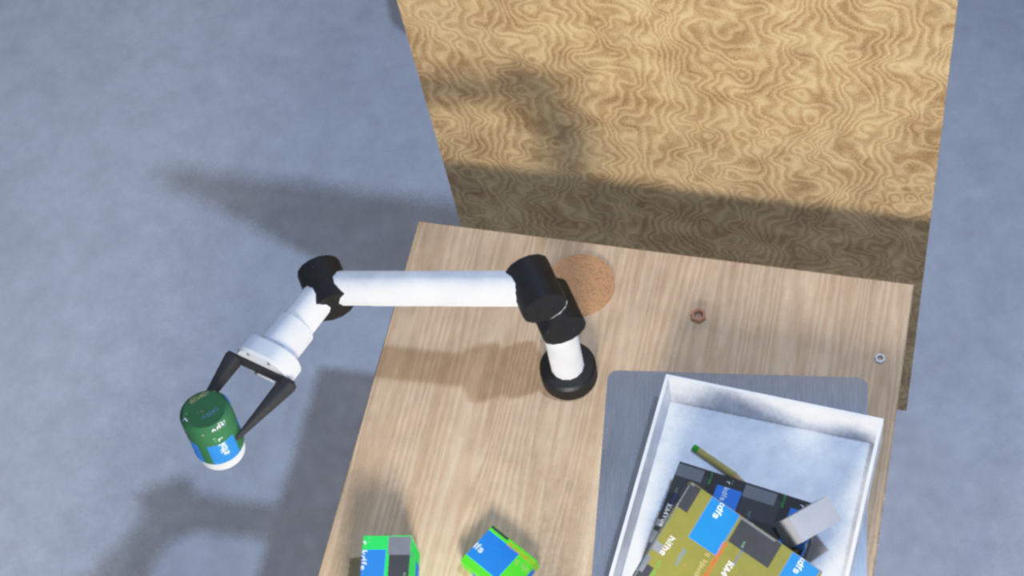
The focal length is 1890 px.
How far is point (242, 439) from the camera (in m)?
2.473
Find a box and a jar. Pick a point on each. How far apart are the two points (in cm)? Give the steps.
Box: pixel (498, 557), depth: about 255.9 cm
Jar: pixel (212, 430), depth: about 240.8 cm
Gap across the image: about 40.7 cm
Depth gap = 255.9 - 240.8 = 15.1 cm
Straight-line distance = sqrt(gap across the image^2 + depth gap^2) = sqrt(40.7^2 + 15.1^2) = 43.4 cm
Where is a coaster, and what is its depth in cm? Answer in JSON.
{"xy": [587, 281], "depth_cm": 277.9}
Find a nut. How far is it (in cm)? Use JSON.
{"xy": [699, 319], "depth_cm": 271.8}
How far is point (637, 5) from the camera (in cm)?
254.0
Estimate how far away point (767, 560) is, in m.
2.424
